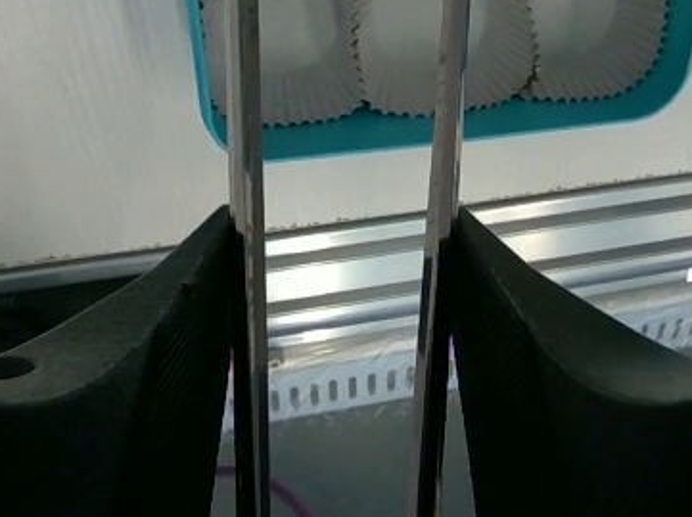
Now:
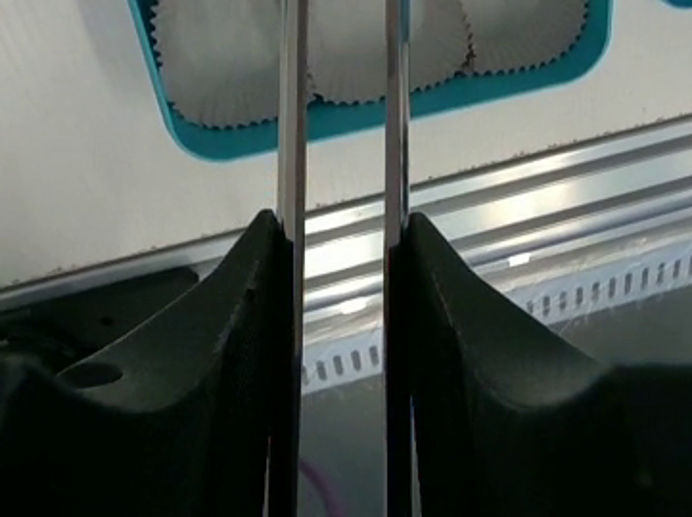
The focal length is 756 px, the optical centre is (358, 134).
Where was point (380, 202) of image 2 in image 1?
[404, 222]
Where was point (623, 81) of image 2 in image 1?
[675, 124]
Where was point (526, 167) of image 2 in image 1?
[559, 203]
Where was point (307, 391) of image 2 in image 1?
[294, 414]
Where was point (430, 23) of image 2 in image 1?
[496, 39]
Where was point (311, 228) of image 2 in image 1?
[328, 243]
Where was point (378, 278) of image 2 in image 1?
[389, 303]
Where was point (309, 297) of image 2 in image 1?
[314, 316]
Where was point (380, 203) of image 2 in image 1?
[404, 225]
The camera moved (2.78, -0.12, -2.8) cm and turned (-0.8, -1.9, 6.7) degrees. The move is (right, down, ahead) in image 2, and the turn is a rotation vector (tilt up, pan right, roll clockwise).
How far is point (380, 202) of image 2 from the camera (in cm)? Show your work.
Same point in image 1: (404, 222)
Lens distortion: small
Without the rotation = (404, 222) rotated by (0.8, 1.9, -6.7) degrees = (438, 204)
Parallax in x = 438 - 380 = 58 px
Pixels from centre = 438 - 358 = 80 px
Depth = (focal length × move right - pixels from centre × move ahead) / parallax = (756 × 2.78 - 80 × (-2.8)) / 58 = (2101.68 - (-224)) / 58 = 2325.68 / 58 = 40.1 cm
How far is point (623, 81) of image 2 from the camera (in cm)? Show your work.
Same point in image 1: (675, 124)
Lens distortion: small
Without the rotation = (675, 124) rotated by (0.8, 1.9, -6.7) degrees = (701, 74)
Parallax in x = 701 - 623 = 78 px
Pixels from centre = 701 - 358 = 343 px
Depth = (focal length × move right - pixels from centre × move ahead) / parallax = (756 × 2.78 - 343 × (-2.8)) / 78 = (2101.68 - (-960.4)) / 78 = 3062.08 / 78 = 39.3 cm
